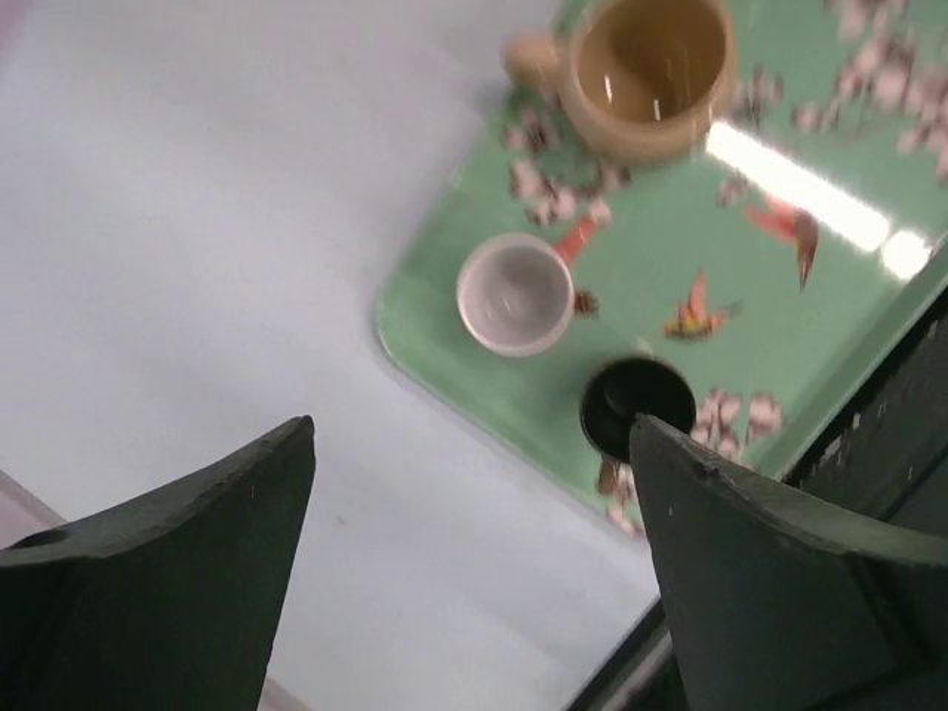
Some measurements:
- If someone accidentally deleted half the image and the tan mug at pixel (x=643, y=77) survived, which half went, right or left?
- Left.
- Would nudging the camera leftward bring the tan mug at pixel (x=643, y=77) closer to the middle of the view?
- No.
